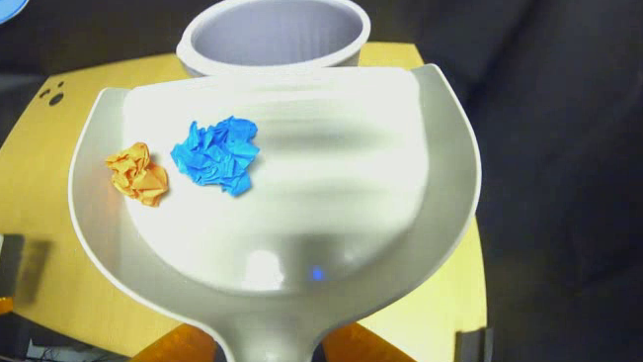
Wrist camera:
camera depth of the orange scrap at pixel (137, 171) - 0.152 m.
the surface at (393, 115)/the surface at (59, 281) farther from lens - The surface at (59, 281).
viewer distance to the blue scrap at pixel (215, 152) - 0.162 m.
